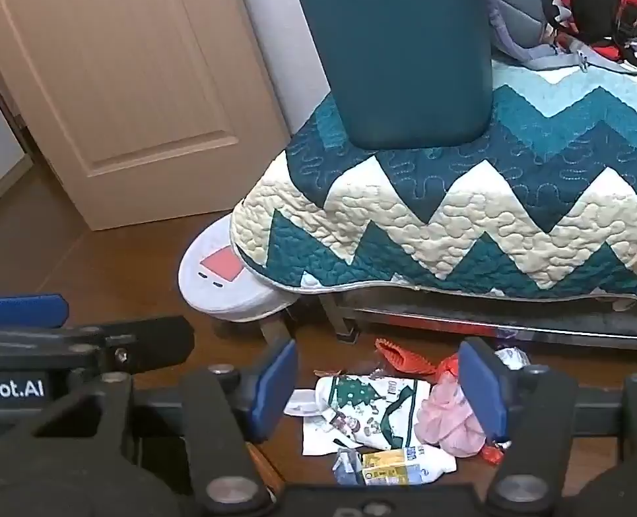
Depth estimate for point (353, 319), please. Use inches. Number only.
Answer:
33.4
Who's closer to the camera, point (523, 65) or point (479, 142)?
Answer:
point (479, 142)
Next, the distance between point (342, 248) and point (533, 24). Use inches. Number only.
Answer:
18.8
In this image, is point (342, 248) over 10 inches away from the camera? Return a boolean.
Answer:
true
